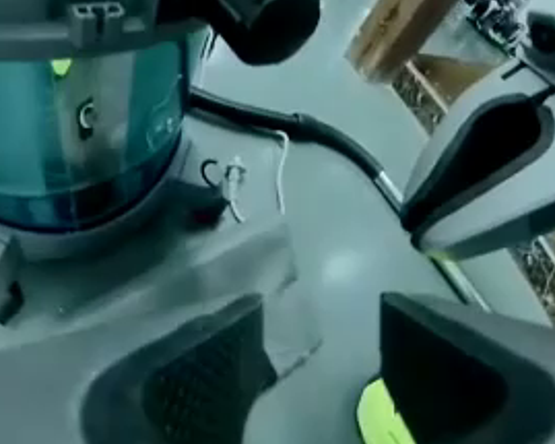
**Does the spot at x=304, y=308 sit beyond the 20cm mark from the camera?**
Yes.

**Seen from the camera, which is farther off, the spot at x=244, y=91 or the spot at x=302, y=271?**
The spot at x=244, y=91.

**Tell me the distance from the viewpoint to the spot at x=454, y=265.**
59.8cm.

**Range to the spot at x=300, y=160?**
61.3cm.

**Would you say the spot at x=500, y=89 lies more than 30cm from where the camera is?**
No.

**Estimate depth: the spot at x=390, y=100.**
90.4cm.

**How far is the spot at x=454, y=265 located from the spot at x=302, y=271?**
33.9cm.

